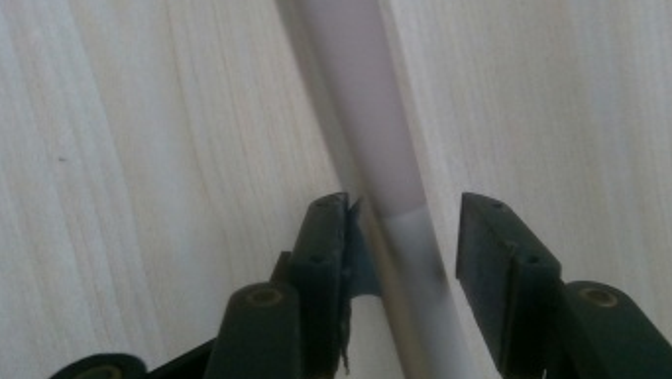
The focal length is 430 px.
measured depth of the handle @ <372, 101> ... 12 cm.
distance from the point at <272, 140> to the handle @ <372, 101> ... 3 cm.
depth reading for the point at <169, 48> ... 12 cm.
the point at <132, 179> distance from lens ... 13 cm.
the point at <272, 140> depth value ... 13 cm.
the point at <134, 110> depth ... 12 cm.
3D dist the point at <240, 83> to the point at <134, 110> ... 3 cm.
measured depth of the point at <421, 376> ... 13 cm.
